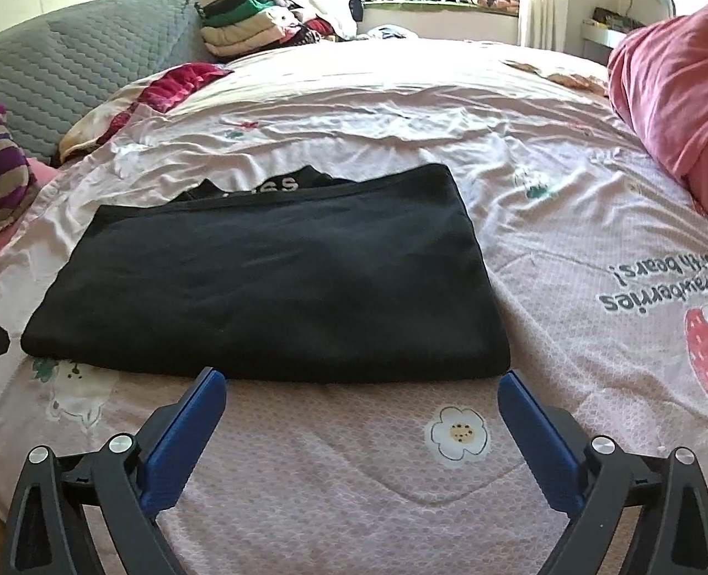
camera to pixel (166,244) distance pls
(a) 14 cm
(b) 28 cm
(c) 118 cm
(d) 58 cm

b

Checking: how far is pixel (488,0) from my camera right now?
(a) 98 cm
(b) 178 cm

b

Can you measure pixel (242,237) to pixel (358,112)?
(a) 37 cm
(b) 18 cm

a

